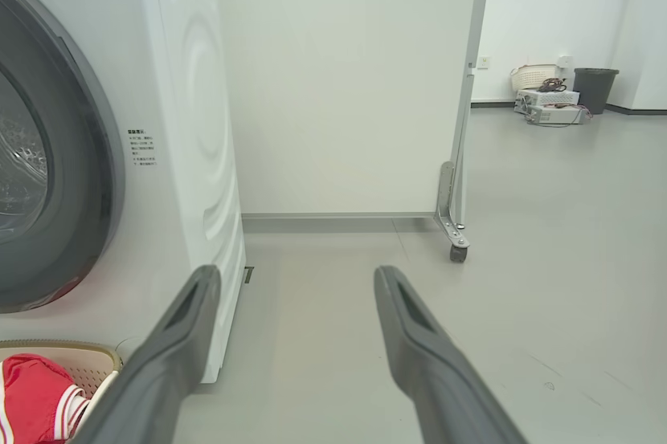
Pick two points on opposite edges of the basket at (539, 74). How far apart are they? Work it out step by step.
True span ~ 30.8 cm
Opposite edges: (511, 79), (558, 72)
Span in pixels = sqrt((558 - 511)**2 + (79 - 72)**2) = 48 px
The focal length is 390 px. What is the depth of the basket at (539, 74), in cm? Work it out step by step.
Distance from the camera = focal length * true span / span in pixels = 390 * 30.8 / 48 = 250.2 cm
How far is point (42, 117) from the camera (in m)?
0.441
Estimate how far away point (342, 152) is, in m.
1.044
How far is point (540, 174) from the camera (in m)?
1.588
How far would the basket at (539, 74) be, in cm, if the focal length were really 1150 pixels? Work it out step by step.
Distance from the camera = focal length * true span / span in pixels = 1150 * 30.8 / 48 = 737.9 cm
